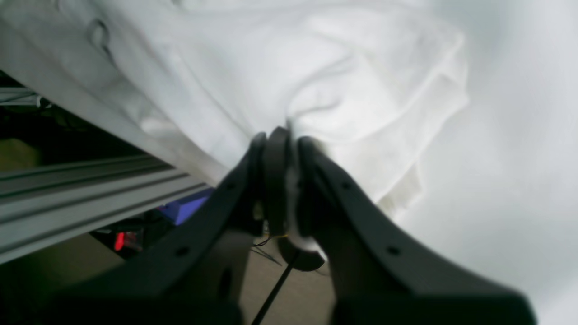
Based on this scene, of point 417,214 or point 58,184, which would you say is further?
point 58,184

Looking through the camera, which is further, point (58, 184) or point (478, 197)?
point (58, 184)

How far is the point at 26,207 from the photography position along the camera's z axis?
218 millimetres

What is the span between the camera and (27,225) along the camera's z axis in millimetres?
218

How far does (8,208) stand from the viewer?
209 mm

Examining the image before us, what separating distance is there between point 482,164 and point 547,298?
0.10 m

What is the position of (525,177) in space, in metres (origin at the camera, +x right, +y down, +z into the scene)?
(0.144, 0.009, 0.149)

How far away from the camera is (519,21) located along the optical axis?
0.14 m

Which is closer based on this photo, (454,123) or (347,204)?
(347,204)

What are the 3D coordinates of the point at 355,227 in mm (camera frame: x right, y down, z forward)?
(17, 17, 64)

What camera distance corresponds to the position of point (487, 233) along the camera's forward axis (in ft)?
0.53

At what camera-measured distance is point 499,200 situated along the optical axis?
15.6 centimetres

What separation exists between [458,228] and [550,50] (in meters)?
0.12

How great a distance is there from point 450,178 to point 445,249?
2.00 inches

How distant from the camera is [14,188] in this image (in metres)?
0.22

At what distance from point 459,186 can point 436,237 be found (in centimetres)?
3.9

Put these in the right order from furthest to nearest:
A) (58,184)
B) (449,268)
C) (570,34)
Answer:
(58,184), (570,34), (449,268)

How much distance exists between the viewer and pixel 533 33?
5.39 inches

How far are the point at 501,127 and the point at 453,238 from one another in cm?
7.7

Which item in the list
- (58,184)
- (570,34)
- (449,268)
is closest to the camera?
(449,268)

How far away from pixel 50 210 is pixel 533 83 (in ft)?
1.28

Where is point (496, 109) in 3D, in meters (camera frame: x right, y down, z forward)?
(0.126, -0.032, 0.149)

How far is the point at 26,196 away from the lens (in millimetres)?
222
